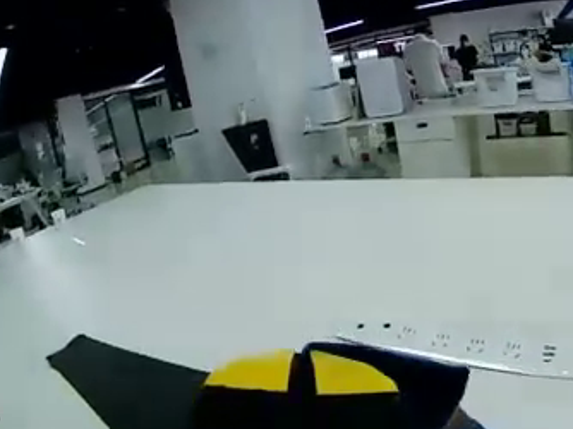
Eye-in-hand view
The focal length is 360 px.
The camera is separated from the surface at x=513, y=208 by 0.6 m.
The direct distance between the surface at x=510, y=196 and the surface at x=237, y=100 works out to 2.5 m.
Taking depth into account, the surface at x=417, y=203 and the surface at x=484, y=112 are 1.4 m apart.
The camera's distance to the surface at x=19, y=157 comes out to 4.8 m.
